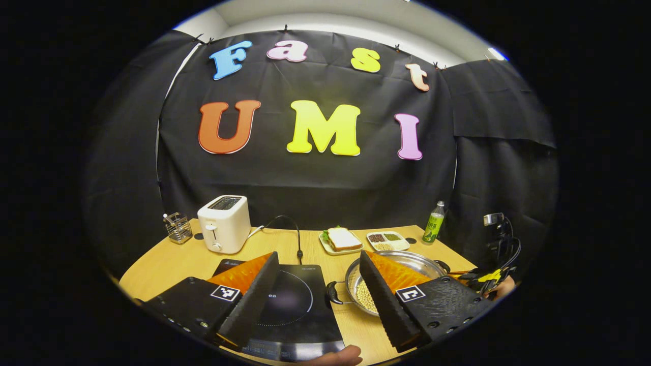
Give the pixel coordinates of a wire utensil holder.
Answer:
[177,227]

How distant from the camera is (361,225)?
756mm

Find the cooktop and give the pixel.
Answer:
(299,310)

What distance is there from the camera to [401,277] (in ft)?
0.290

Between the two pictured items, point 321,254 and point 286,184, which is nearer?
point 321,254

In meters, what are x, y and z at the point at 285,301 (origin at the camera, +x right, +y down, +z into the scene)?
(-0.074, 0.248, 0.226)

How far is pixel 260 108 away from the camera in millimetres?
586

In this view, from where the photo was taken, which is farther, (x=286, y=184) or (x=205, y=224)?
(x=286, y=184)

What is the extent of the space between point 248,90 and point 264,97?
0.314 ft

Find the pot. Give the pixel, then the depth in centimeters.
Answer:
[413, 258], 35.7 centimeters

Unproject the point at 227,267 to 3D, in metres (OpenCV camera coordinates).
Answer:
(-0.221, 0.213, 0.276)

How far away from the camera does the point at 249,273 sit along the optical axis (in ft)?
0.317

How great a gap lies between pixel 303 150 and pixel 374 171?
33.0 cm

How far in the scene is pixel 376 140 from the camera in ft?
2.274

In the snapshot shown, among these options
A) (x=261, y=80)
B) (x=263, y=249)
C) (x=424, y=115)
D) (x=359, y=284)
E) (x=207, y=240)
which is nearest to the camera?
(x=359, y=284)

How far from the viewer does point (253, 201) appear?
64.7 cm

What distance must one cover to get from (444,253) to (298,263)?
0.519 metres

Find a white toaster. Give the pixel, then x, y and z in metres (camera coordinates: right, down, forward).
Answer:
(224, 224), at (-0.259, 0.116, 0.355)

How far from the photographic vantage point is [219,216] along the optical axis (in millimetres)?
350

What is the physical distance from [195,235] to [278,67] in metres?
0.878

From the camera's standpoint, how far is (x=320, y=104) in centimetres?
63.7

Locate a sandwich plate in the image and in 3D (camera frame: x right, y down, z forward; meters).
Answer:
(340, 238), at (0.055, 0.204, 0.517)
